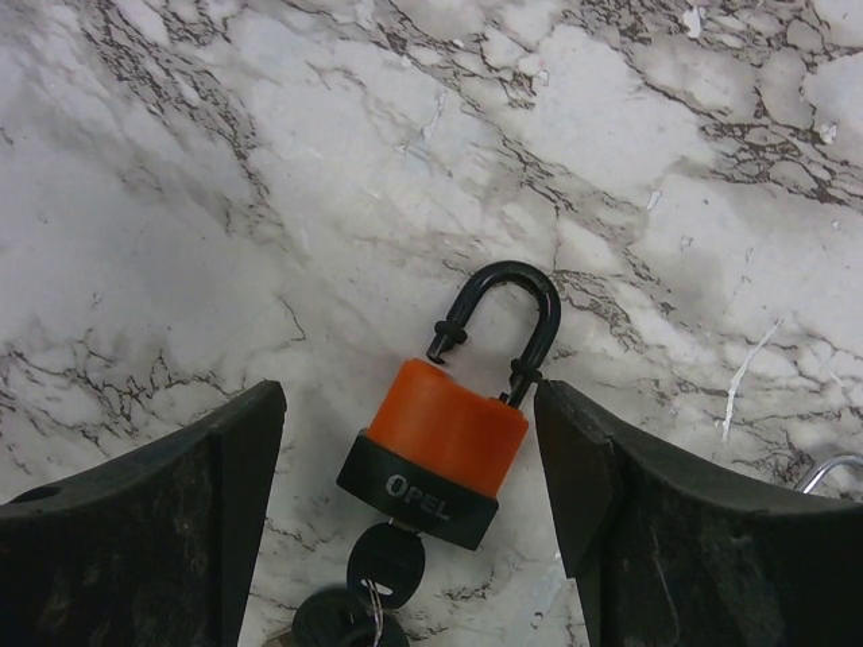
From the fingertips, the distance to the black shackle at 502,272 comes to 4.7 centimeters.
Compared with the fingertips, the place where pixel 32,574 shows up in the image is lower.
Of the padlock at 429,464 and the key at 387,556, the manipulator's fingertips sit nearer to the padlock.
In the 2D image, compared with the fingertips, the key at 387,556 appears lower.
